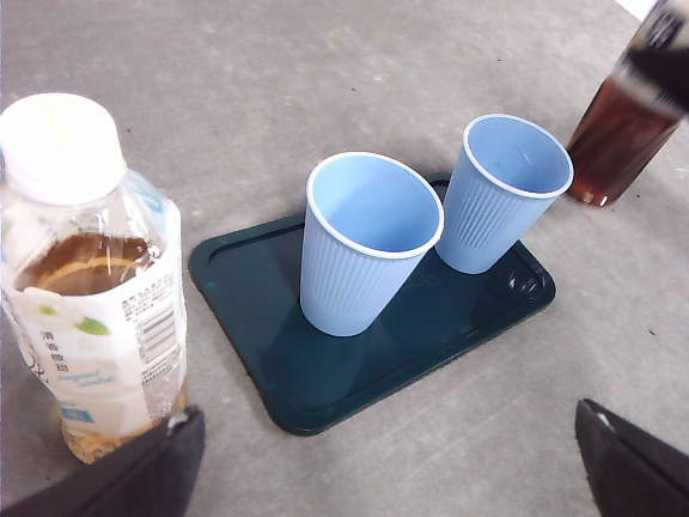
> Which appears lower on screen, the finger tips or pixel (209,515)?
Pixel (209,515) is lower in the image.
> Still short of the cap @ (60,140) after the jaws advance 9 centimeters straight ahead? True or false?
false
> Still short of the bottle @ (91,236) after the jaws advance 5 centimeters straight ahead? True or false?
true
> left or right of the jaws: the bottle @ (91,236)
Left.
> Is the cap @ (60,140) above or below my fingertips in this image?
The cap @ (60,140) appears above the fingertips in the image.
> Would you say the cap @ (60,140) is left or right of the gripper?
Left, I think.
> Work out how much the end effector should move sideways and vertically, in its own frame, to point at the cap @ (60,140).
Move the gripper 9.4 centimeters left and 5.6 centimeters up.
